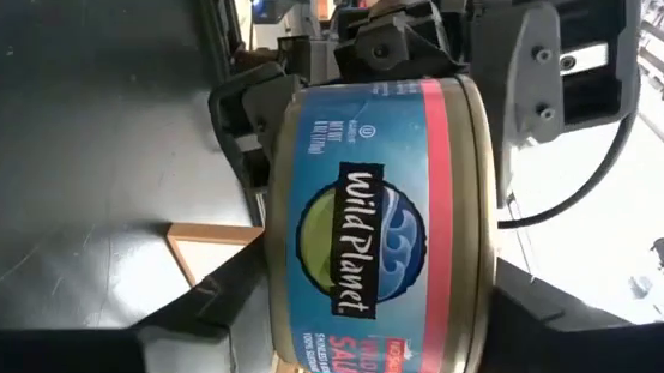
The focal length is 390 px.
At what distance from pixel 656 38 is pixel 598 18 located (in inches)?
135.72

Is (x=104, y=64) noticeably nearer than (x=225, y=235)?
Yes

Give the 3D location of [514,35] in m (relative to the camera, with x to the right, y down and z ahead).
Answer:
(0.067, -0.055, 0.143)

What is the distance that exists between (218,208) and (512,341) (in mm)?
522

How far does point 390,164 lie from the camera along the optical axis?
8.0 centimetres

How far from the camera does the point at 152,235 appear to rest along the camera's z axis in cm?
39.0

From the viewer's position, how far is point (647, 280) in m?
2.363

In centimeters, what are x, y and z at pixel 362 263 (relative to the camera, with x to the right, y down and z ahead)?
(0.6, 1.5, 7.9)

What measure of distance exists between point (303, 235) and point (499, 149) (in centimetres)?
8.8

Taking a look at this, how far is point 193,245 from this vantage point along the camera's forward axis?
44.4cm

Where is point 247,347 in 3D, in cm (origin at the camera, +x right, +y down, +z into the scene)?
(-1.5, 2.8, 6.9)

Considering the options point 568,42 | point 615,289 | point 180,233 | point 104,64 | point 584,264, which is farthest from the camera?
point 584,264

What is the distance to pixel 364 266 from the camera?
0.078 metres

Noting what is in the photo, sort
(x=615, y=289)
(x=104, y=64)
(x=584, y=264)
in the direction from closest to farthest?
(x=104, y=64)
(x=615, y=289)
(x=584, y=264)

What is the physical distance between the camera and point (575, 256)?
2.814 metres

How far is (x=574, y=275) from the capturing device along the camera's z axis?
2755 mm

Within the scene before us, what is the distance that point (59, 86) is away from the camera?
0.265m

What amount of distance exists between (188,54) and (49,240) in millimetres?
262

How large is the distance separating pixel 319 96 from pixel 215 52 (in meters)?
0.470

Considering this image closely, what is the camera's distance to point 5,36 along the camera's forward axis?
0.738 ft

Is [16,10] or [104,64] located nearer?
[16,10]

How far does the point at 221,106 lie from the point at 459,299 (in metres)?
0.156

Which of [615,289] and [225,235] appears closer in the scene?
[225,235]
